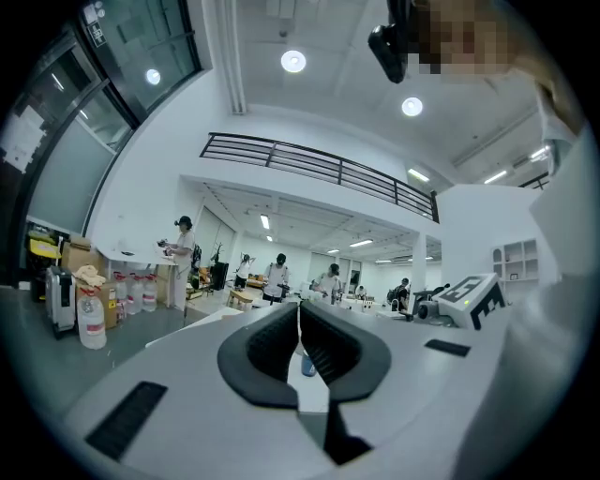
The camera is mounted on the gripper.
* **the point at (213,290) z distance from camera (metres):** 4.18
* **the point at (361,253) behind the point at (344,112) (depth) (metres):** 2.01
* **depth at the point at (378,155) (metres):** 3.38
* **lens-to-point at (402,198) distance (metres):** 3.04
* **nearer of the point at (238,115) and the point at (314,189):** point at (314,189)
* **distance from the point at (361,253) to the point at (238,115) (metres):** 5.84
